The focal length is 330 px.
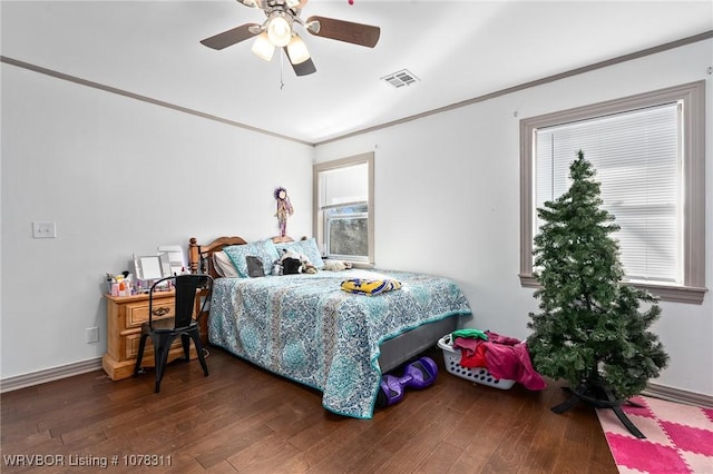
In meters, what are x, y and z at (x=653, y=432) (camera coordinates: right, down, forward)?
(1.80, 1.19, 1.98)

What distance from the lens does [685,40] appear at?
2.33m

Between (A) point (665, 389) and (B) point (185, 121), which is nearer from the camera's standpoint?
(A) point (665, 389)

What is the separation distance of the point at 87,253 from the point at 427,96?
11.6ft

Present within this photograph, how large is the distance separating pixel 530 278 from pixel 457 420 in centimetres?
149

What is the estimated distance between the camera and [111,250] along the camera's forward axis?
3098mm

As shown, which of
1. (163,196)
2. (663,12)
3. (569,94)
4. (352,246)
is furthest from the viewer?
(352,246)

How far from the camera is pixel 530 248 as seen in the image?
2959 mm

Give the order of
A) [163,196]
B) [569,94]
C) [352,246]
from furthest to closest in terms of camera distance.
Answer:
[352,246] → [163,196] → [569,94]

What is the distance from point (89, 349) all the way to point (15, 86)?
2279 mm

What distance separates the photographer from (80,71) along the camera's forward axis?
2764 mm

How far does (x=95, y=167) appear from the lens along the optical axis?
3002mm

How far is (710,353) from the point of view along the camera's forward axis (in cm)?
227

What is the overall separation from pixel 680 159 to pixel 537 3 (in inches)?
62.1

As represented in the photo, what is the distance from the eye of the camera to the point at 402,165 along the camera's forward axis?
3.96m

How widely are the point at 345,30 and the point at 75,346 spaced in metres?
3.39

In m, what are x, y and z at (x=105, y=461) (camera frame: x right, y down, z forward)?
(-1.33, 1.19, 1.73)

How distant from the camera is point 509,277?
3.09m

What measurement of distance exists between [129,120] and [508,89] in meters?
3.68

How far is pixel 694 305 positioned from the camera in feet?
7.60

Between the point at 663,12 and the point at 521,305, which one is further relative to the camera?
the point at 521,305

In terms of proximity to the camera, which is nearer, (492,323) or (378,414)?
(378,414)

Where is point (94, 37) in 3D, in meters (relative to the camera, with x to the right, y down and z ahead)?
(-1.85, -1.41, 2.30)
